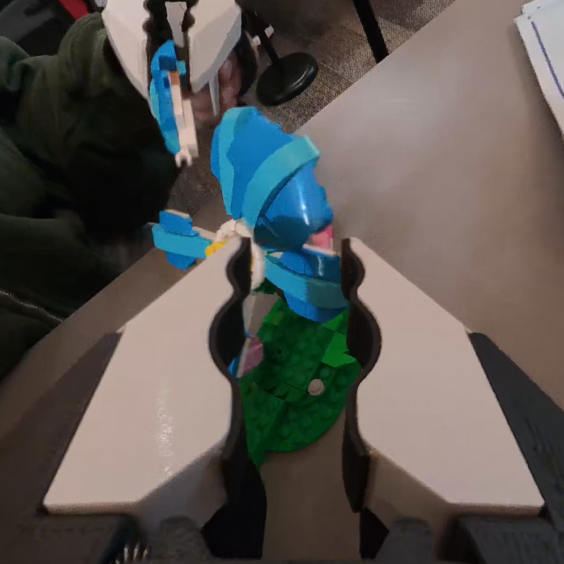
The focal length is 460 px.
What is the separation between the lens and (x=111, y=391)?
0.082 m

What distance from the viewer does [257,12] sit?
206.6 cm

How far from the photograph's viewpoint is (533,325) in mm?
188

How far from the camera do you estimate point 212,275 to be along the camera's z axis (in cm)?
11.4

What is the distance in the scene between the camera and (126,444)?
2.86 inches

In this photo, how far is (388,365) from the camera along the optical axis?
0.282ft

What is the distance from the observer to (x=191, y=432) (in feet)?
0.243

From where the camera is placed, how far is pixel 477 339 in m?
0.091

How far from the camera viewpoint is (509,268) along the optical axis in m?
0.206

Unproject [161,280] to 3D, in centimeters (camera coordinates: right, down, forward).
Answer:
(-8.3, -0.1, 32.1)

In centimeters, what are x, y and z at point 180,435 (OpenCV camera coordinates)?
(-1.6, 2.5, 7.4)
